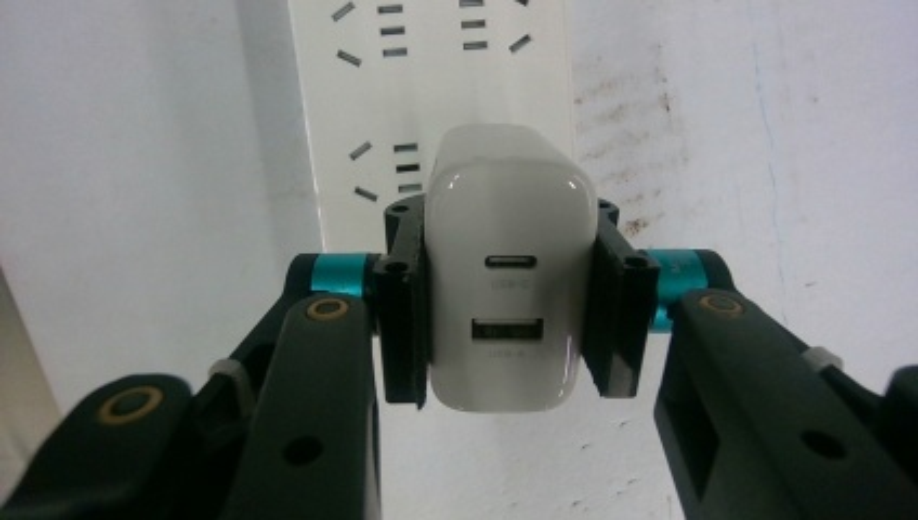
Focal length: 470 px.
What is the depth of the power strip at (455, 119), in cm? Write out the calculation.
Physical span ≈ 8.4 cm
Edges: (309, 126), (570, 115)
Apparent span = √((570 − 309)² + (126 − 115)²) = 261 px
Depth = focal length × physical span / apparent span = 470 × 8.4 / 261 = 15.1 cm
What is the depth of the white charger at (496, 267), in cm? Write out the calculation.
Physical span ≈ 3.1 cm
Edges: (429, 267), (589, 267)
Apparent span = 589 − 429 = 160 px
Depth = focal length × physical span / apparent span = 470 × 3.1 / 160 = 9.1 cm
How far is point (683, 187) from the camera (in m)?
0.189
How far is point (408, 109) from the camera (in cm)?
14.9
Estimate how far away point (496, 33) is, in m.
0.147
